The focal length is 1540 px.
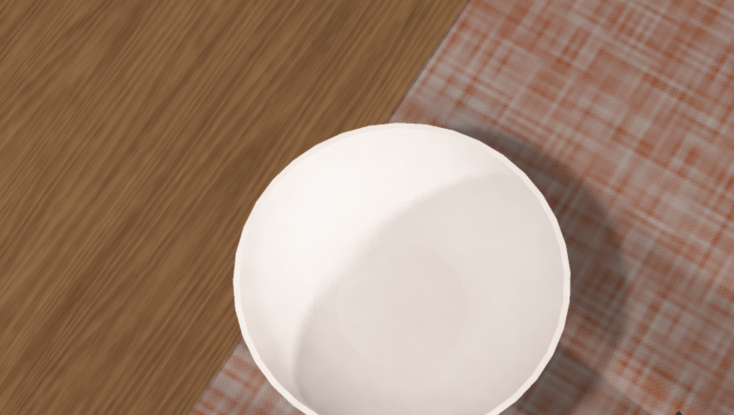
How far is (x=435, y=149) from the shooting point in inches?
30.59

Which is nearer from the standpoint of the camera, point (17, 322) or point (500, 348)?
point (500, 348)

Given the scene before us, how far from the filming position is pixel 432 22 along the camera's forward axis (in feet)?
5.354

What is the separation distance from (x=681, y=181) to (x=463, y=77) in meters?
0.129

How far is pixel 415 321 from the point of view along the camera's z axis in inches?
30.73

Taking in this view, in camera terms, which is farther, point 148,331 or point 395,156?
point 148,331

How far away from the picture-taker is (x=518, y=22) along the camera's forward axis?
844 millimetres

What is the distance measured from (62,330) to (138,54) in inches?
12.12

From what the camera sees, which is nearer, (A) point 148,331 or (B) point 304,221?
(B) point 304,221

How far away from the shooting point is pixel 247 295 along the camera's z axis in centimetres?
74.9

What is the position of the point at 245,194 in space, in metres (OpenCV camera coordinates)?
(-0.124, -0.013, 1.566)

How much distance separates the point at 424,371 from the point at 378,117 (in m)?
0.842

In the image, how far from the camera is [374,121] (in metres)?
1.592

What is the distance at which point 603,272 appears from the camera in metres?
0.792

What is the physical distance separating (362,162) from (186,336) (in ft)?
2.517

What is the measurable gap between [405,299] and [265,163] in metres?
0.808

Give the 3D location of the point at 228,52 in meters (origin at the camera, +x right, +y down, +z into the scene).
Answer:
(-0.146, -0.164, 1.624)

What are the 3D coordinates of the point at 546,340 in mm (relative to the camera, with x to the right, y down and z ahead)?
(86, 63, 736)

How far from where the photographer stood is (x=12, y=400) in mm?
1495

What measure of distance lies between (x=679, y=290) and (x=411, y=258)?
0.138 metres

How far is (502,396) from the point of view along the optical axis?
2.400ft
